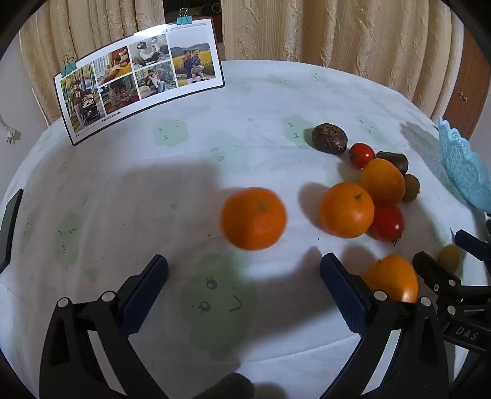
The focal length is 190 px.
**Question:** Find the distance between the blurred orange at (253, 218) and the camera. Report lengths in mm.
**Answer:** It's 98 mm away.

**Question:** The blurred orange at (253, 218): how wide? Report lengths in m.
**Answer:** About 0.039 m across.

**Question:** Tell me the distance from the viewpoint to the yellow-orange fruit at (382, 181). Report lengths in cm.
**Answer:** Looks like 12.4 cm.

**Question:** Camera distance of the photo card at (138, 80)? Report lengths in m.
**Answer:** The photo card at (138, 80) sits about 0.222 m away.

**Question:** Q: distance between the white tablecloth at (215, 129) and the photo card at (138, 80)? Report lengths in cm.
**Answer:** Close to 17.9 cm.

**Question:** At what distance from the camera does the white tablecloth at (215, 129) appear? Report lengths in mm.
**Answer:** It's roughly 202 mm from the lens.

